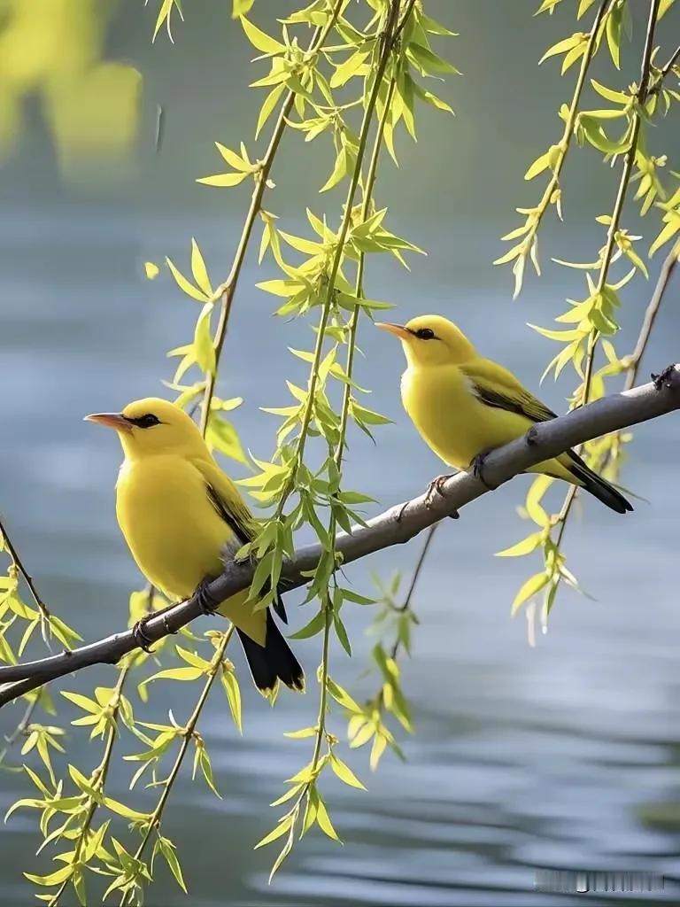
<question>Let me know whether point (205, 495) is farther from the camera than 54 cm.
1: No
2: Yes</question>
<answer>2: Yes</answer>
<question>what is distance of the perched yellow bird at (191, 525) to the camera
1: 225.9 cm
2: 107.7 cm
3: 51.3 cm</question>
<answer>2: 107.7 cm</answer>
<question>From where this photo was taken, how far away is point (62, 19)?
1: 72.3 cm
2: 37.5 cm</question>
<answer>1: 72.3 cm</answer>
<question>I want to know how far point (326, 270) is from the camera.
1: 43.6 cm
2: 11.0 cm
3: 21.9 cm
4: 86.6 cm</question>
<answer>4: 86.6 cm</answer>
<question>Need depth of point (185, 434) from the camera.
1: 110.2 cm
2: 249.8 cm
3: 165.9 cm</question>
<answer>1: 110.2 cm</answer>
